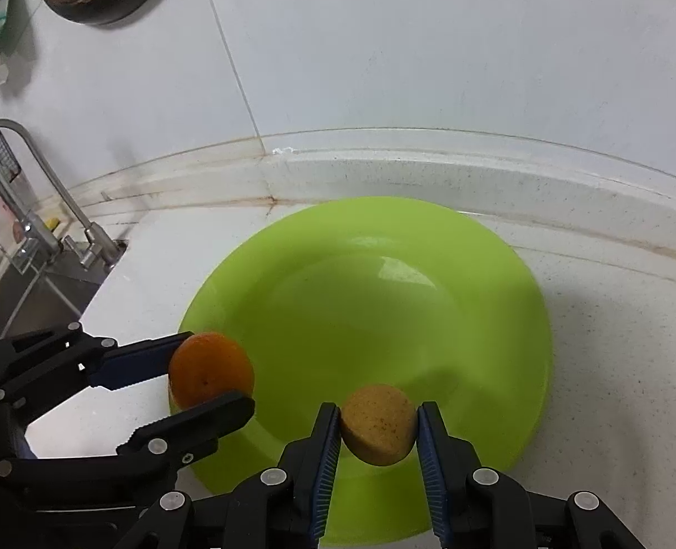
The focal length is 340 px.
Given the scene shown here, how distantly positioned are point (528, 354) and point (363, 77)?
0.20 metres

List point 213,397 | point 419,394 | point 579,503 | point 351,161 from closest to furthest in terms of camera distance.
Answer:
point 579,503, point 213,397, point 419,394, point 351,161

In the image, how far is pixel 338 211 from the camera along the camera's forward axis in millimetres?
243

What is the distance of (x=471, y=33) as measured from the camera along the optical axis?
0.15 meters

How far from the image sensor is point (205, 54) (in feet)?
0.73

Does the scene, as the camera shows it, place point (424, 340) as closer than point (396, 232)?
Yes

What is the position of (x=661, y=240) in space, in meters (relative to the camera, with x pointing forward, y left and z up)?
(0.170, -0.238, 0.037)

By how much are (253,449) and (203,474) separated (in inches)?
1.17

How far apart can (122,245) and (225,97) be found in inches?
8.74

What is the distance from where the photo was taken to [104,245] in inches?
13.32

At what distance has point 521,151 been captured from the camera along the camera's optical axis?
7.81 inches

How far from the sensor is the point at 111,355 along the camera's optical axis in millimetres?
124

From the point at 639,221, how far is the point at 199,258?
35.5 centimetres

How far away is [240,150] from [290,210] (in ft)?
0.25

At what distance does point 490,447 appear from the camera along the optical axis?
4.71 inches

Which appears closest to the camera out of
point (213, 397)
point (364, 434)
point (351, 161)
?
point (364, 434)

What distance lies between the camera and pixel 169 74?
0.25 m

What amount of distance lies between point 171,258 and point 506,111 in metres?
0.30

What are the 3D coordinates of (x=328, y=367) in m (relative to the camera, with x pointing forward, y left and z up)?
(0.179, 0.006, -0.050)

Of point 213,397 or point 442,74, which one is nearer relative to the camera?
point 213,397

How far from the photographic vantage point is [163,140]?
1.033 ft

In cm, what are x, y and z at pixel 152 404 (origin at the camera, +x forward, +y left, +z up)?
(19.6, 12.9, -8.3)

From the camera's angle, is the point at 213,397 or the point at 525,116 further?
the point at 525,116
